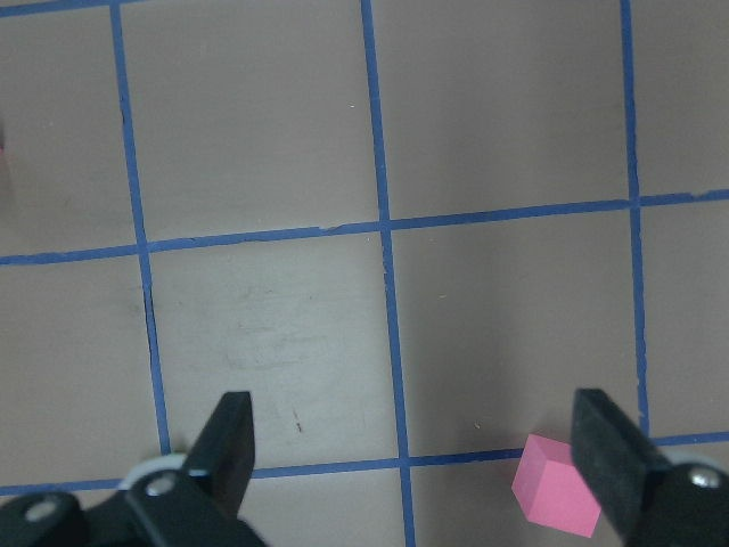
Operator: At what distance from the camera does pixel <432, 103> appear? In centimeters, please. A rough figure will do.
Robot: ~50 centimeters
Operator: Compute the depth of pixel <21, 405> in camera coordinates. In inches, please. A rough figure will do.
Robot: ~21 inches
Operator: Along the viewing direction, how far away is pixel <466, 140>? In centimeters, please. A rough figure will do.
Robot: ~50 centimeters
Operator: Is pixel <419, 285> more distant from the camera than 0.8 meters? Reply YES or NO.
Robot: NO
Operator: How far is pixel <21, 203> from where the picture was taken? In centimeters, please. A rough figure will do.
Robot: ~51 centimeters
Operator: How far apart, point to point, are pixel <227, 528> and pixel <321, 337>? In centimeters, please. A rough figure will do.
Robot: ~44 centimeters
